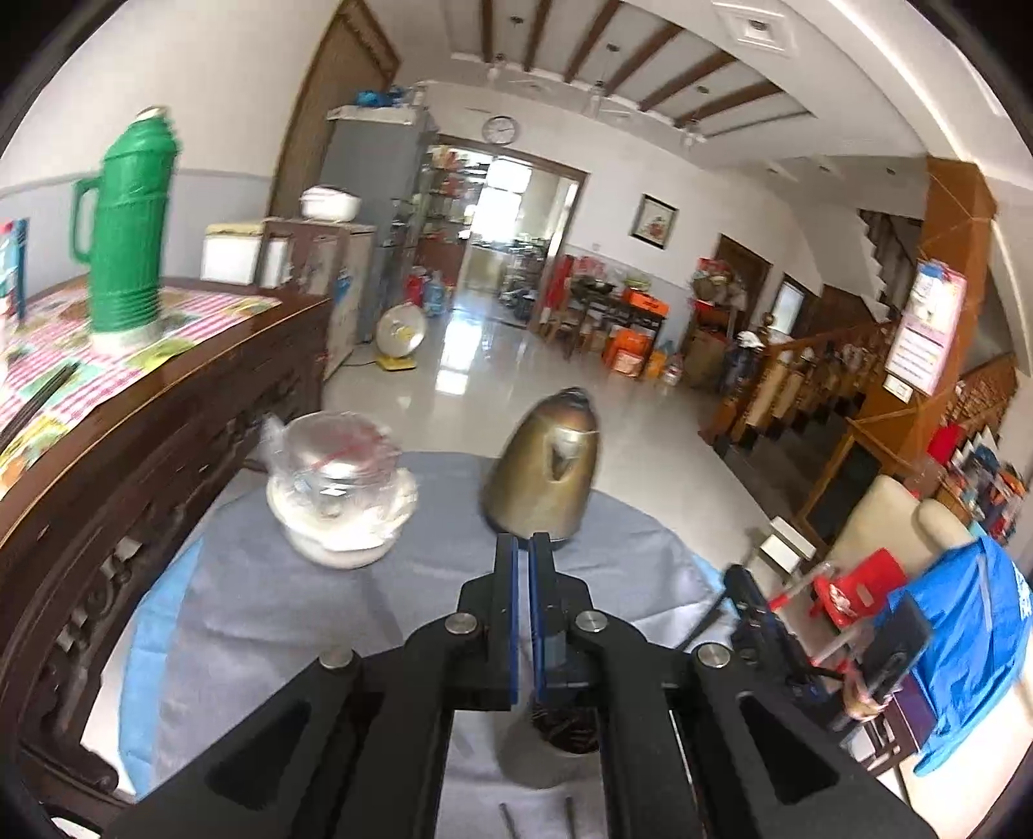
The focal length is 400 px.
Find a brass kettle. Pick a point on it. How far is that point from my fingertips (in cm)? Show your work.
Where the fingertips would meet: pixel (515, 546), depth ≈ 13.1 cm
Brass kettle: pixel (540, 485), depth ≈ 54.2 cm
Ahead = object depth - fingertip depth = 54.2 - 13.1 = 41.1 cm
Right of the fingertips ≈ 3.4 cm
Down from the fingertips ≈ 2.3 cm
Distance = sqrt(ahead^2 + right^2 + down^2) = sqrt(41.1^2 + 3.4^2 + 2.3^2) = 41.3 cm
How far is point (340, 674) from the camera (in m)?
0.07
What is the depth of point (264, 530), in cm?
44.1
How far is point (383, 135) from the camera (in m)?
1.97
